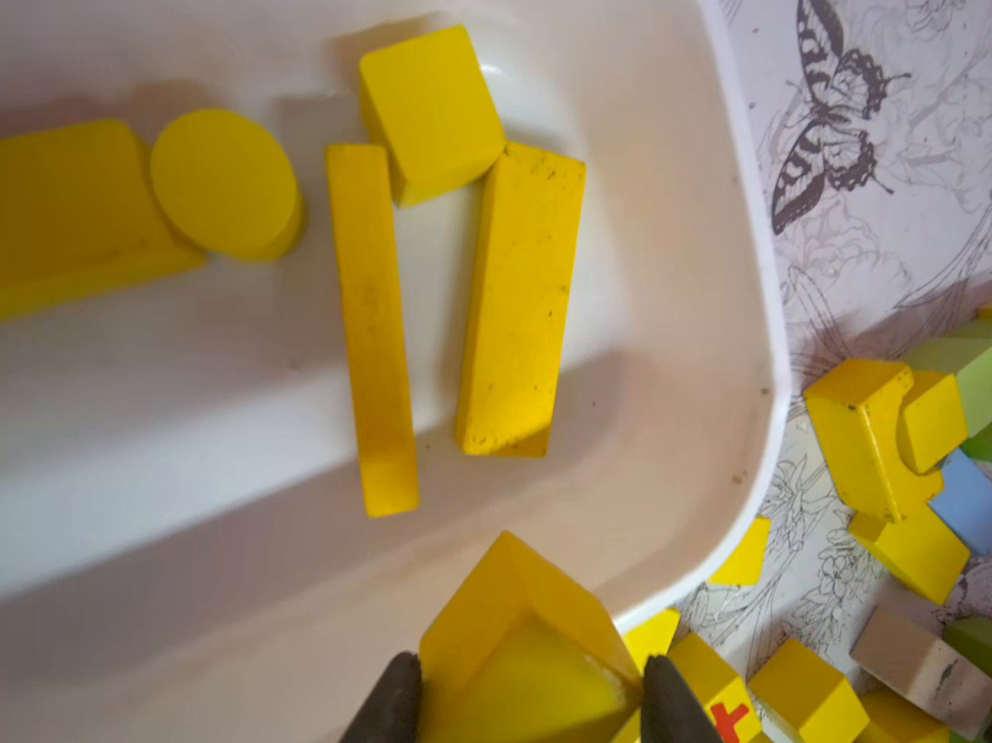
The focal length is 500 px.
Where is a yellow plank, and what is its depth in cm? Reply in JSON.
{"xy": [535, 180], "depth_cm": 15.2}
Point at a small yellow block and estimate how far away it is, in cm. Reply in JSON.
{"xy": [808, 693], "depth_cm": 21.0}
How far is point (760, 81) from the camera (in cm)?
19.4
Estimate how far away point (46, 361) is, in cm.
13.6
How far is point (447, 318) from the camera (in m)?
0.167
